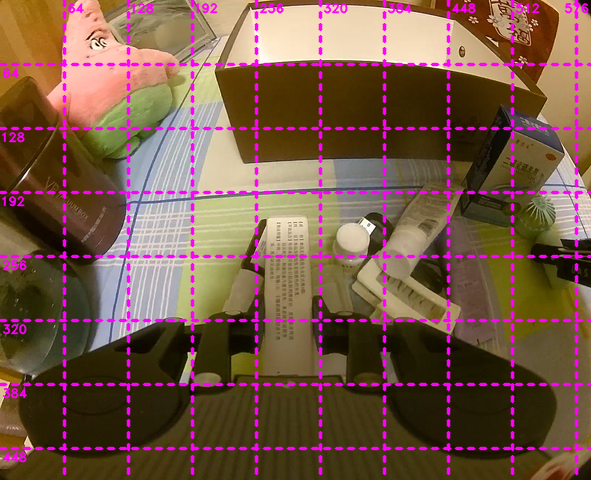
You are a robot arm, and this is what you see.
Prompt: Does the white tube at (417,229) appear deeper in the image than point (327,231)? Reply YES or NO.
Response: NO

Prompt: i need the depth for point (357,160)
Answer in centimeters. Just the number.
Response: 28.4

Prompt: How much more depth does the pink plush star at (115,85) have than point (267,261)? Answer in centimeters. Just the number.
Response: 9.3

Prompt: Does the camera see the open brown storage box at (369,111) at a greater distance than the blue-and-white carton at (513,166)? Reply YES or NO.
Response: YES

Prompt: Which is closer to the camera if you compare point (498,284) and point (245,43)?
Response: point (498,284)

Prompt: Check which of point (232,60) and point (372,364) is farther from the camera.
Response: point (232,60)

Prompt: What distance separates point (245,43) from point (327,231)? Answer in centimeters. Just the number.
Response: 26.4

